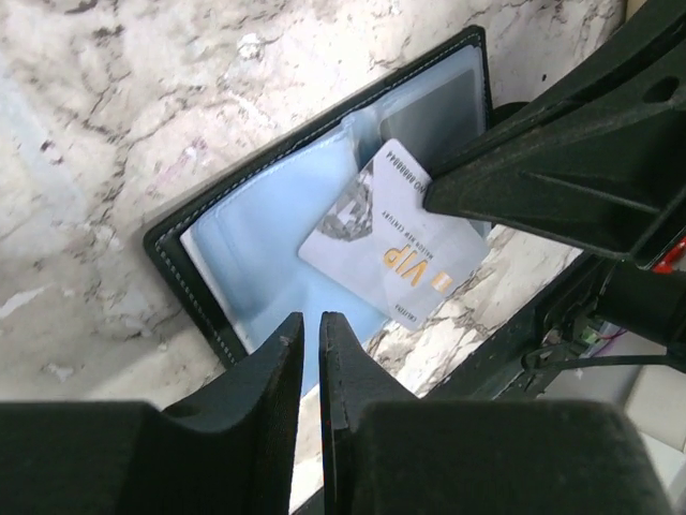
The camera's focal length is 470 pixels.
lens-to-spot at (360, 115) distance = 162 mm
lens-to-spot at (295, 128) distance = 154 mm
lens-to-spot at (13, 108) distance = 104 mm
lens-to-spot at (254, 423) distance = 66 mm
